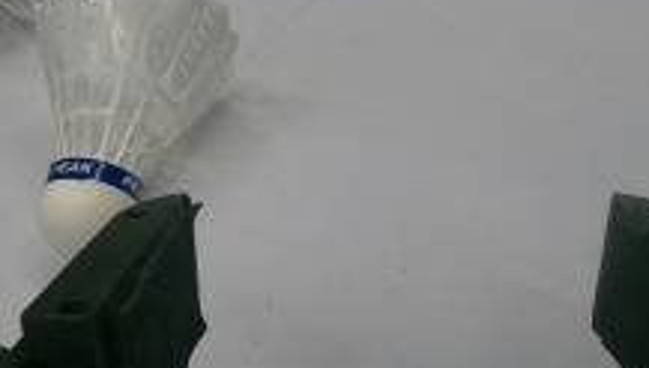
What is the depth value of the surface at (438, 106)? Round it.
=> about 0.21 meters
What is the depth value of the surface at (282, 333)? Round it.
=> about 0.16 meters
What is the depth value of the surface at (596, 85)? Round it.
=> about 0.21 meters
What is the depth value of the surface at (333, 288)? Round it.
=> about 0.16 meters
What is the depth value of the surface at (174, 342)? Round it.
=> about 0.09 meters
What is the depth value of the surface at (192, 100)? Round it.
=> about 0.20 meters
